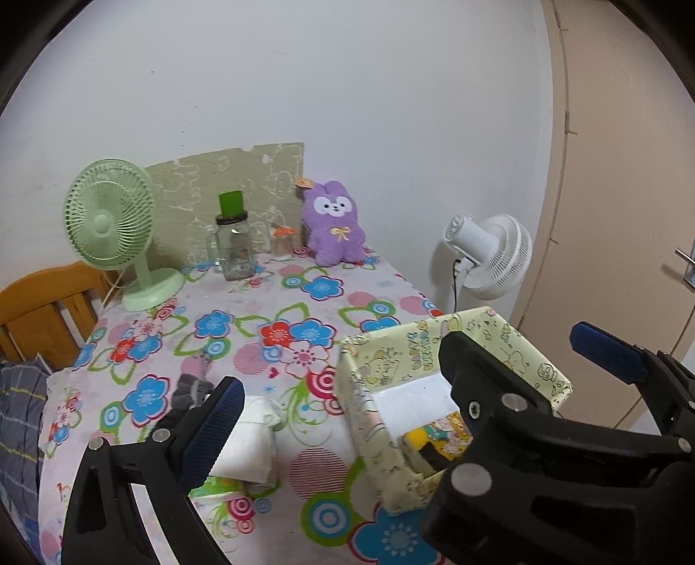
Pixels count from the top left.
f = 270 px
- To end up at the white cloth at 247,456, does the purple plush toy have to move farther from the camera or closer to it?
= closer
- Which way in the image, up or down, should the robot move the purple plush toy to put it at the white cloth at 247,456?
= down
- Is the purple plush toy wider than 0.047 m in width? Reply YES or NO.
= YES
